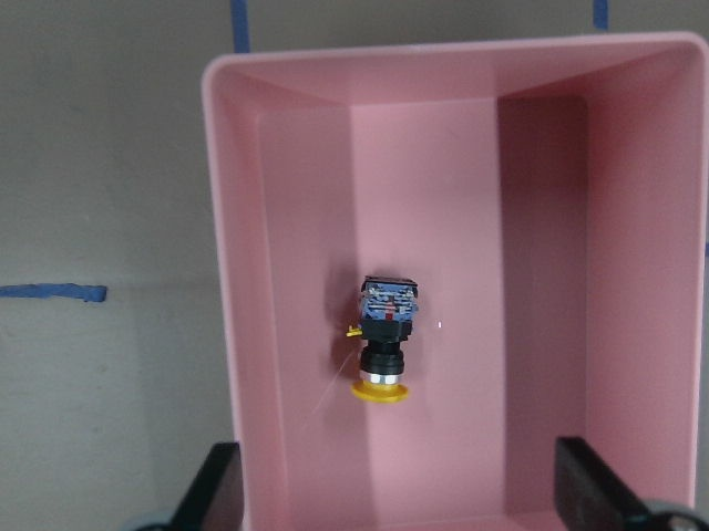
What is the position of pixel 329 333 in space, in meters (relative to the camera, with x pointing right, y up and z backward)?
(-0.019, -0.046, -0.350)

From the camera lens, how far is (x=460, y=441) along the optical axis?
36.7 cm

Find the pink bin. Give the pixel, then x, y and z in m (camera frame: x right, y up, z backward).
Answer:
(245, 333), at (-0.059, -0.036, -0.272)

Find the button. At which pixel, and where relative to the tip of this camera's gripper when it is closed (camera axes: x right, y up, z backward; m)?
(384, 337), offset (0.006, 0.012, -0.163)

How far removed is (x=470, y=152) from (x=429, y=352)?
139 millimetres

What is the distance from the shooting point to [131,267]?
0.345m

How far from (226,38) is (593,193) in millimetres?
260

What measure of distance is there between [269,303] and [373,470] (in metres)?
0.140

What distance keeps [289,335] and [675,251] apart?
235 millimetres

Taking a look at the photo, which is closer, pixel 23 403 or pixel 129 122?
pixel 129 122

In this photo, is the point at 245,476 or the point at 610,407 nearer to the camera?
the point at 245,476

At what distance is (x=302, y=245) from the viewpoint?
0.342 metres

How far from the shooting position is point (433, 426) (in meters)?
0.364

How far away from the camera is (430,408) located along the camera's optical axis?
0.362 m

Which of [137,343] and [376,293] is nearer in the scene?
[376,293]

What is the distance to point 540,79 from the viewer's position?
29.9 cm

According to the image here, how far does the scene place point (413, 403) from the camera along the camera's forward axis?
36.1 cm

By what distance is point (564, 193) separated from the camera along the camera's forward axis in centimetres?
34.9

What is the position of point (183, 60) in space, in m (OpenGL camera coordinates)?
(-0.111, 0.131, -0.328)
